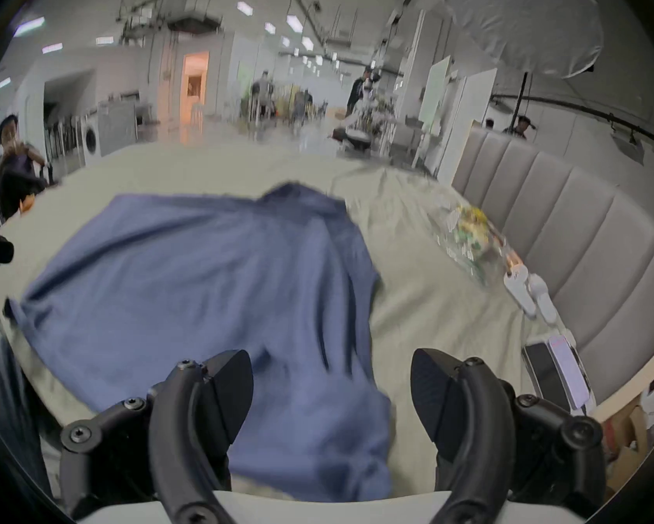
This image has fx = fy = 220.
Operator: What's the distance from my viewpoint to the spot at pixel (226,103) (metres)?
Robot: It's about 5.063 metres away.
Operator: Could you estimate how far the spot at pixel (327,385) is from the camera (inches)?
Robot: Roughly 8.5 inches from the viewpoint.
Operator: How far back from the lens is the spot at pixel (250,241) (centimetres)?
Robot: Estimated at 38.0 centimetres.
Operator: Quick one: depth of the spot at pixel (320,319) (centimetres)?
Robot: It's about 28.3 centimetres away.
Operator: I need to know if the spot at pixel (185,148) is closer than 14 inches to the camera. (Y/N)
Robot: N.
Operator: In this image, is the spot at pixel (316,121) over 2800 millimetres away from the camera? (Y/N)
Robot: Y.
